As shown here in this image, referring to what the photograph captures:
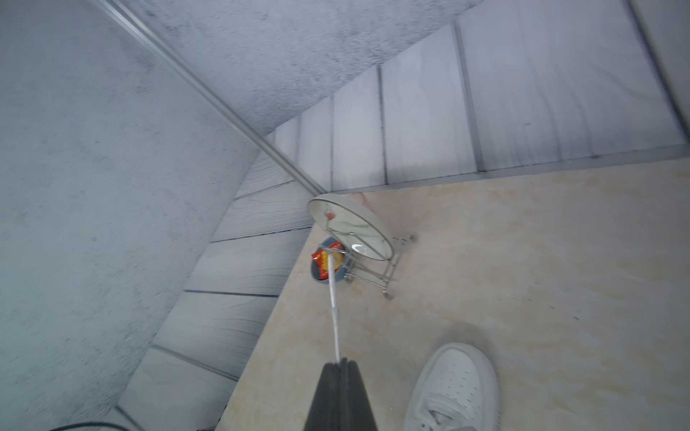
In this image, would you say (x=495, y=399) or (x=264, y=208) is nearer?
(x=495, y=399)

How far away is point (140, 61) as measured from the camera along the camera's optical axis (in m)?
0.550

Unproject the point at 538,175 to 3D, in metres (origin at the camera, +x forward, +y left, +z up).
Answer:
(0.384, -0.316, 0.081)

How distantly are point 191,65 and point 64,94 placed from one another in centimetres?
23.9

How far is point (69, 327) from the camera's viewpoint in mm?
479

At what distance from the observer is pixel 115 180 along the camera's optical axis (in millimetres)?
521

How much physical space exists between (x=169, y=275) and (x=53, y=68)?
434mm

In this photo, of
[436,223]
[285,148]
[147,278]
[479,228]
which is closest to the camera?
[479,228]

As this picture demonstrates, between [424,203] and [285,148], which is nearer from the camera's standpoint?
[424,203]

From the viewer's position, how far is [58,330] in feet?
1.538

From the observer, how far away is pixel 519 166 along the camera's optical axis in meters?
0.406

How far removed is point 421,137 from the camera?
468mm

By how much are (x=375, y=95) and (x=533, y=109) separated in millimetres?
247

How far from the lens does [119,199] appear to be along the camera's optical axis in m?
0.525

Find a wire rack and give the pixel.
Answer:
(372, 277)

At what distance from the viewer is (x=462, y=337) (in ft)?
1.130

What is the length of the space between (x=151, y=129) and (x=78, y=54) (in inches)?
6.29

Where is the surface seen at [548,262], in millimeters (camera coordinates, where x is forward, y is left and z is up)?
(320, -277, -40)
